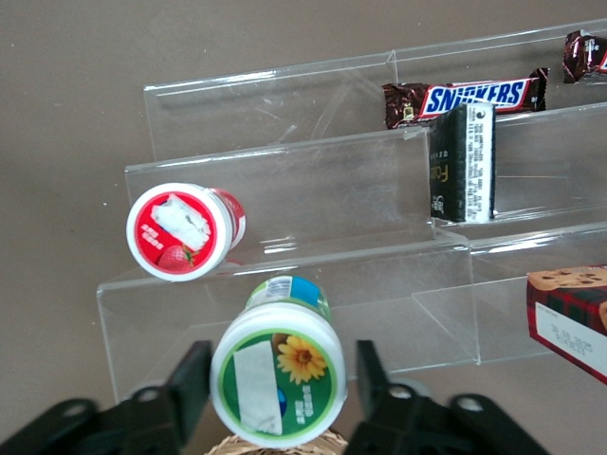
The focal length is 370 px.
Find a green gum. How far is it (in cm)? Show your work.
Location: (276, 371)
Edges: (211, 362), (344, 362)
Size in pixels = 344 - 211 = 133 px
Real size ≈ 5.1 cm
Distance from the camera = focal length * real size / size in pixels = 370 * 5.1 / 133 = 14.2 cm
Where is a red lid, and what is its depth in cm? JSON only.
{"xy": [182, 231], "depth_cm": 19.7}
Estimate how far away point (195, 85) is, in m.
0.36
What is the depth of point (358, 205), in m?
0.28
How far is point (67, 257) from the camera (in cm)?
37.2
